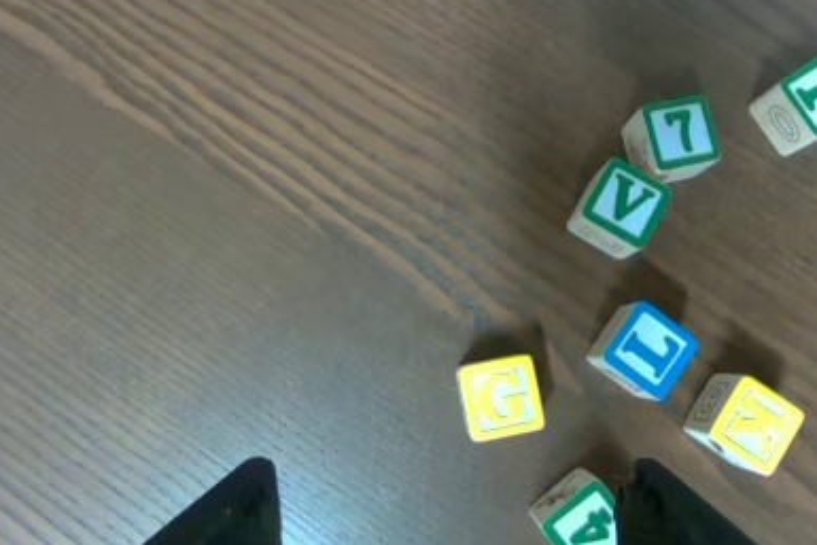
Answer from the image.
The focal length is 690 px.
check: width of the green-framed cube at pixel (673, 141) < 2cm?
No
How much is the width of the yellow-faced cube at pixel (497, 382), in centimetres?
I'd say 3.1cm.
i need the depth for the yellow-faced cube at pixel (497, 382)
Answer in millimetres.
It's roughly 276mm from the lens.
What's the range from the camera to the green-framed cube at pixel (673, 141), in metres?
Around 0.294m.
